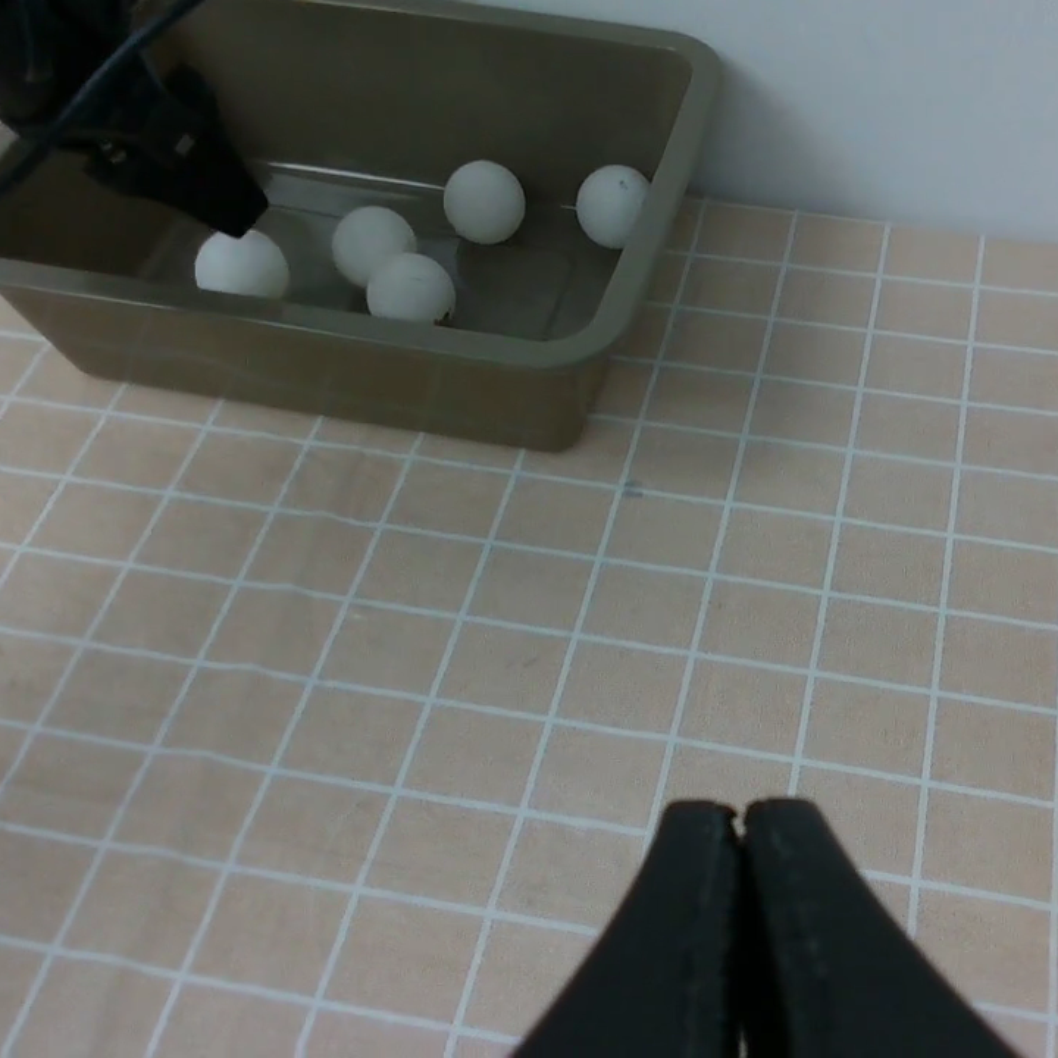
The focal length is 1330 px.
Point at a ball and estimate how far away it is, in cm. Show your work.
Position in the image: (481, 188)
Endpoints: (484, 160), (484, 243)
Size in pixels = 243 − 160 = 83 px
Physical size ≈ 4.0 cm
Distance from the camera = focal length × physical size ÷ size in pixels = 1330 × 4.0 ÷ 83 = 64.1 cm
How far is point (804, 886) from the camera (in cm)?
9.7
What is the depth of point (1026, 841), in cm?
47.5
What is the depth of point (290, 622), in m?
0.537
